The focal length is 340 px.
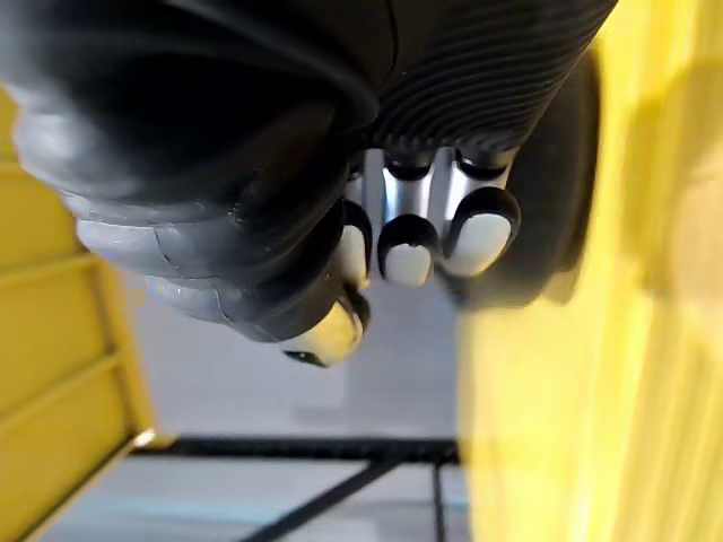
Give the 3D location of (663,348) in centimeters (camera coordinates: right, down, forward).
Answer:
(12.0, 2.5, 13.0)

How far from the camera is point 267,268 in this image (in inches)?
2.70

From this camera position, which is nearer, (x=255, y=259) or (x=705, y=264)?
(x=255, y=259)

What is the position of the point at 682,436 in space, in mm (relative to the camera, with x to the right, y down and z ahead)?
(124, 57, 125)

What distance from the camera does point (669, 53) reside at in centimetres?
11.7

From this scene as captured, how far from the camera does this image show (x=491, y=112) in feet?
0.266

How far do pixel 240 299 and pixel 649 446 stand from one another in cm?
16.8

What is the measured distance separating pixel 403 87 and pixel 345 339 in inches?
2.66

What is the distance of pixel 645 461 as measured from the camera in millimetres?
137

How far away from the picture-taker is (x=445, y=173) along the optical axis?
11.2cm

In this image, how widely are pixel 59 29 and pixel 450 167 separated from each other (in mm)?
98

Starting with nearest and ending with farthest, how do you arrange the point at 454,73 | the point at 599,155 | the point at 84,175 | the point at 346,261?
the point at 84,175, the point at 454,73, the point at 346,261, the point at 599,155

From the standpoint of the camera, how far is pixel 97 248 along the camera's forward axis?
0.217 feet

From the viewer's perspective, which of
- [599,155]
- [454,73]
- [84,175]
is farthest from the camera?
[599,155]

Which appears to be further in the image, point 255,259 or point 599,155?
point 599,155

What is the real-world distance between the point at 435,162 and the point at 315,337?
0.227 ft

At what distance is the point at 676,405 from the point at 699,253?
0.189ft

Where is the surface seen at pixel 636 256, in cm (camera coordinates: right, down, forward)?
(11.8, -1.1, 14.0)

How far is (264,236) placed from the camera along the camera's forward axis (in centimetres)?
6.2

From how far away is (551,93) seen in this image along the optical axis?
0.084m

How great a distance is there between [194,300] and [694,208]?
0.165 meters

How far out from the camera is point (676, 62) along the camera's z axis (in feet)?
0.380
